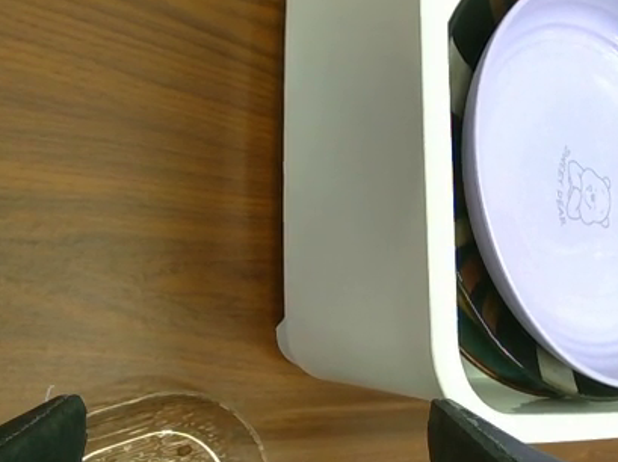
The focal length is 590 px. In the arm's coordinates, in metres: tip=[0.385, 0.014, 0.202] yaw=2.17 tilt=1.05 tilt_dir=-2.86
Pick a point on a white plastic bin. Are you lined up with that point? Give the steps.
White plastic bin: pixel (370, 267)
Going straight down, the gripper lands at: (94, 395)
Gap right in the picture ≈ 0.091 m
Gap up in the picture ≈ 0.057 m
Picture right, in the arm's axes = (cos(yaw), sin(yaw)) = (cos(2.17), sin(2.17)) = (-0.564, 0.826)
Picture up, in the arm's axes = (-sin(yaw), cos(yaw)) = (-0.826, -0.564)
Move = gap right × picture right + gap up × picture up = 0.091 × (-0.564, 0.826) + 0.057 × (-0.826, -0.564) = (-0.098, 0.043) m
Goal = tip + move = (0.385, 0.014) + (-0.098, 0.043) = (0.287, 0.057) m
Length of the move = √((-0.098)² + 0.043²) = 0.107 m
Lined up (within 0.02 m)? 0.107 ≥ 0.02, so no
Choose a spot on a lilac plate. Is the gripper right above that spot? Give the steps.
Lilac plate: pixel (605, 177)
Going straight down, the gripper lands at: (94, 395)
Gap right in the picture ≈ 0.221 m
Gap up in the picture ≈ 0.114 m
Picture right, in the arm's axes = (cos(yaw), sin(yaw)) = (cos(2.17), sin(2.17)) = (-0.564, 0.826)
Picture up, in the arm's axes = (-sin(yaw), cos(yaw)) = (-0.826, -0.564)
Move = gap right × picture right + gap up × picture up = 0.221 × (-0.564, 0.826) + 0.114 × (-0.826, -0.564) = (-0.219, 0.118) m
Goal = tip + move = (0.385, 0.014) + (-0.219, 0.118) = (0.166, 0.132) m
Length of the move = √((-0.219)² + 0.118²) = 0.249 m
Lined up (within 0.02 m)? 0.249 ≥ 0.02, so no
